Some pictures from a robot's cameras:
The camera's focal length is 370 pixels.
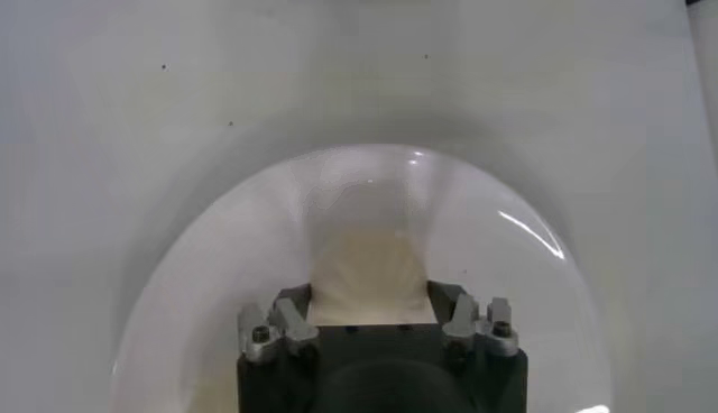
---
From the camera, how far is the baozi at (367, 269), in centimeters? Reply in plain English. About 23.8 cm from the camera.
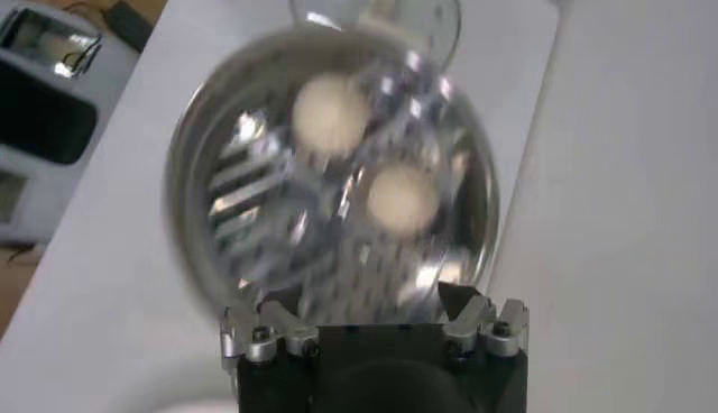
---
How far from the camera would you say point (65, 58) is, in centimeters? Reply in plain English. About 97.0 cm.
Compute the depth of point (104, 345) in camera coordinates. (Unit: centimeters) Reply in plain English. I'd say 44.6 cm.
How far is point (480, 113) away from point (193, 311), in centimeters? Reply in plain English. Best guess: 53.2 cm.
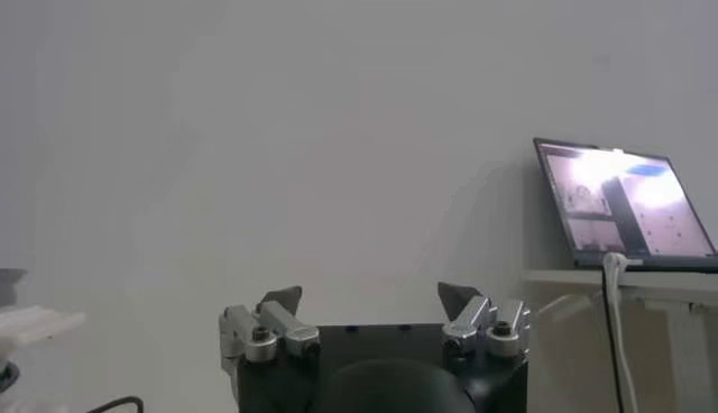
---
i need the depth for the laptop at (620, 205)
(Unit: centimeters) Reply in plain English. Looks like 62.9 cm.
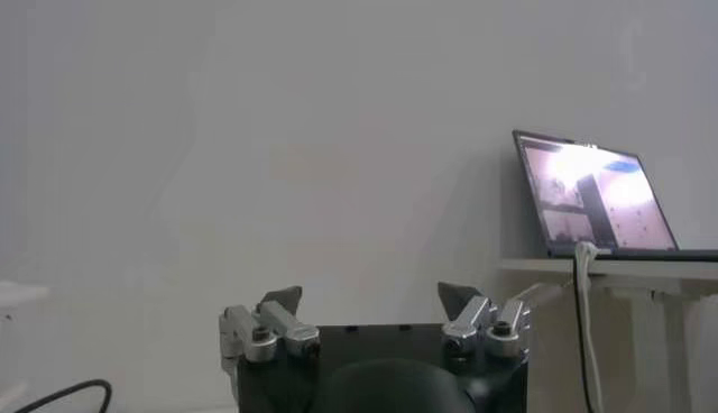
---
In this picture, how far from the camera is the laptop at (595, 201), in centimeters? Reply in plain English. Depth: 65.1 cm.
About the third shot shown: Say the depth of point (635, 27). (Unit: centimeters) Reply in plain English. Depth: 75.5 cm.
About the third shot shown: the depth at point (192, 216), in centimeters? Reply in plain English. That's 50.2 cm.
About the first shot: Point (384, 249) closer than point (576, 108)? yep
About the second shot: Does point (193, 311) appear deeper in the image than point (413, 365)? yep
